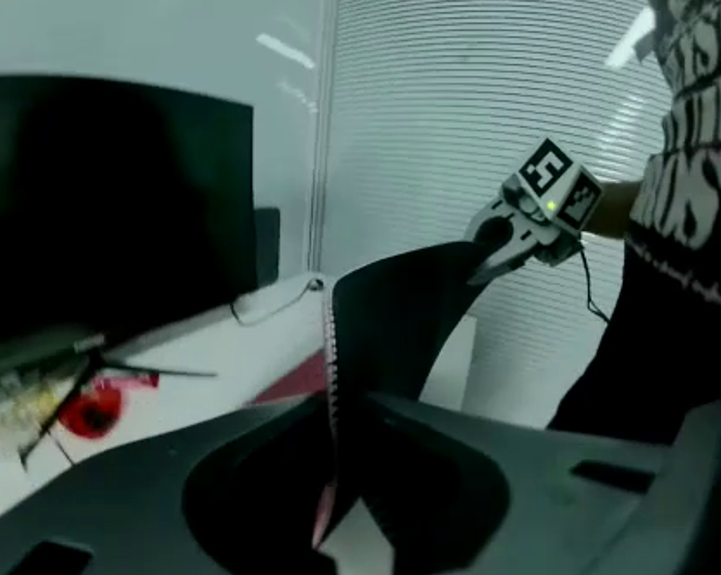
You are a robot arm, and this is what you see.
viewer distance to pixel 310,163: 88.0 cm
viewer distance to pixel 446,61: 62.4 cm
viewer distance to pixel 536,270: 69.6 cm
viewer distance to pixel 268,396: 38.1 cm
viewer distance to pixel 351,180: 83.1 cm
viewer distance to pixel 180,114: 28.4 cm
